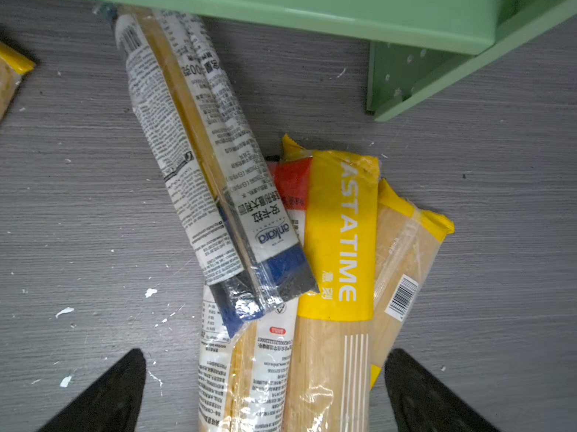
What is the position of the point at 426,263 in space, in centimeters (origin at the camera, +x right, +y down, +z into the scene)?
(13.1, 4.3, 24.9)

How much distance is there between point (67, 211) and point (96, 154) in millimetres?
53

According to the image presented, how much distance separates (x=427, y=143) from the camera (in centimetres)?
27.6

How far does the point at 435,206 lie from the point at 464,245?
0.053m

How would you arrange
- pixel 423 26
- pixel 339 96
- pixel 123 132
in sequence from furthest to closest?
pixel 339 96, pixel 123 132, pixel 423 26

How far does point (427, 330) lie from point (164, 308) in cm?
27.4

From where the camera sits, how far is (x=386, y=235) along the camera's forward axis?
240 mm

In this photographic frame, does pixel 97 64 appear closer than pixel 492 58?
No

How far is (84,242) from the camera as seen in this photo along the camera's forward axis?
0.683ft

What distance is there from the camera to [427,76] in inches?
7.31

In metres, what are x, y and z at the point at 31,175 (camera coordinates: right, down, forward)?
(-0.224, -0.033, 0.198)

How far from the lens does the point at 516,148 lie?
29.9 centimetres

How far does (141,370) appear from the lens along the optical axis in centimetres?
8.4

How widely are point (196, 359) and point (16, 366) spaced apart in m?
0.156

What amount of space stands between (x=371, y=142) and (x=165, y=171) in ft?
0.652

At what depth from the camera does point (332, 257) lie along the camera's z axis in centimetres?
21.6

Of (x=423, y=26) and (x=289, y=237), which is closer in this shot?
(x=423, y=26)

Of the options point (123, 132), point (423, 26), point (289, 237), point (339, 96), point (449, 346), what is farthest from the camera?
point (449, 346)

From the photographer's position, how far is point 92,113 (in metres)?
0.207

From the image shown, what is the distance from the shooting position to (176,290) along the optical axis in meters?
0.226

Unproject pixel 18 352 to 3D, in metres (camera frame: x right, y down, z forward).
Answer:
(-0.240, 0.114, 0.199)

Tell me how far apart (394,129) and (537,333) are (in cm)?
27.9

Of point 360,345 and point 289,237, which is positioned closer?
point 289,237
